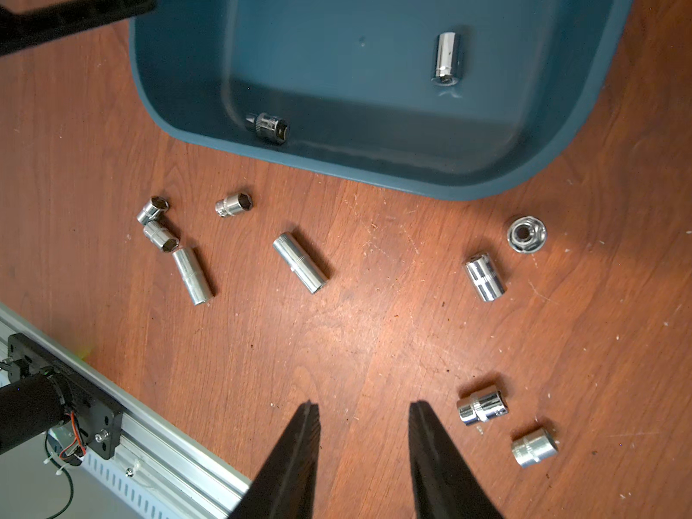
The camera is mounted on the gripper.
### what depth is the slim socket @ (185, 258) at
Measure in cm. Say it as you would aloud.
twenty-five centimetres

### How long does the chrome socket @ (482, 406) measure from end to end in cm? Say it as you would aloud.
three centimetres

### What distance is the chrome socket @ (482, 406) from the camera at in cm? Say it as you would aloud.
nineteen centimetres

